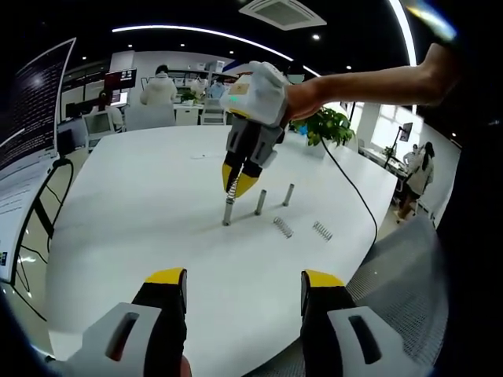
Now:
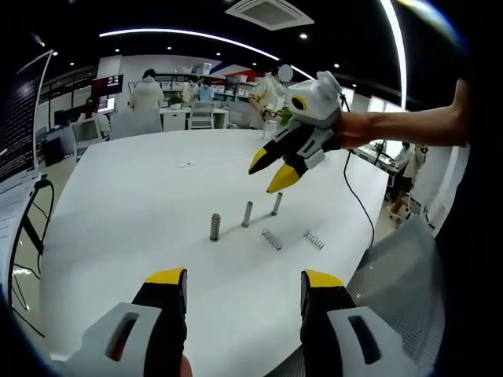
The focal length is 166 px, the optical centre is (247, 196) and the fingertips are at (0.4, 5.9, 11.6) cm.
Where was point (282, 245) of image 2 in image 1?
[293, 232]
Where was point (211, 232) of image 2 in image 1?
[224, 216]
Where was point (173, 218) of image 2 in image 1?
[185, 205]
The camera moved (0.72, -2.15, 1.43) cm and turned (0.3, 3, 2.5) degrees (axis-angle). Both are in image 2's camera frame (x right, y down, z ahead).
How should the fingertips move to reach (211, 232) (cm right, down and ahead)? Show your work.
Same point in image 1: (224, 216)
Lens distortion: small
With the camera's turn undone = (224, 216) rotated by (-0.3, -3, -2.5) degrees = (216, 218)
Parallax in y = 218 − 232 = -14 px
Pixels from centre = 218 − 196 = 22 px
Depth = (focal length × move down − pixels from centre × move ahead) ÷ parallax = (166 × (-2.15) − 22 × 1.43) ÷ (-14) = (-356.9 − 31.46) ÷ (-14) = -388.36 ÷ (-14) = 27.7 cm
Right of the camera ≈ -6.1 cm
Down from the camera ≈ 6.2 cm
Offset = (right, down, depth) − fingertips = (-6.1, 6.2, 27.7) − (0.4, 5.9, 11.6) = (-6.5, 0.3, 16.1) cm
Would the fingertips close on that exact spot? no
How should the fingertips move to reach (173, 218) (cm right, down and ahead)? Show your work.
Same point in image 1: (185, 205)
Lens distortion: too large to triangulate
Depth ≈ 32.5 cm
Right of the camera ≈ -15.7 cm
Down from the camera ≈ 4.8 cm
Offset = (right, down, depth) − fingertips = (-15.7, 4.8, 32.5) − (0.4, 5.9, 11.6) = (-16.1, -1.1, 20.9) cm
Would the fingertips close on that exact spot? no
